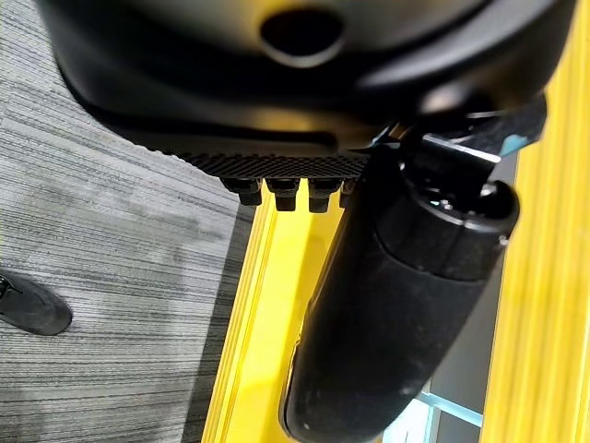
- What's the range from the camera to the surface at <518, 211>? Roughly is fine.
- Somewhere near 7cm.
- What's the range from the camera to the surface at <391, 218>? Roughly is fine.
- Somewhere near 7cm.
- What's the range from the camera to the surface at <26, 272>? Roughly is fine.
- Somewhere near 46cm.
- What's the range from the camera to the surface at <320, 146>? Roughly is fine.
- Somewhere near 6cm.
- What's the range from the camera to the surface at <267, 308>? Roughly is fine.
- Somewhere near 51cm.
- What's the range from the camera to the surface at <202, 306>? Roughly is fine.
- Somewhere near 64cm.
